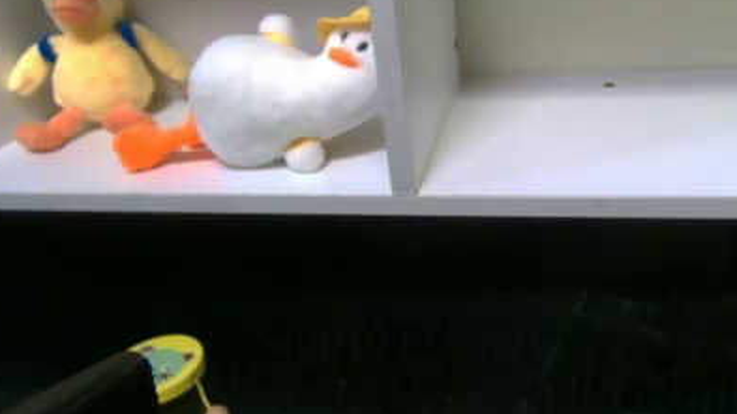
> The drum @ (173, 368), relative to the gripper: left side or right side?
Easy: left.
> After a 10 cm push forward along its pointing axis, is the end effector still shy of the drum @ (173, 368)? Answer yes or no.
yes
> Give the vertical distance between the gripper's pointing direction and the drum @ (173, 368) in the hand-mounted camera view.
About 17.1 cm down.
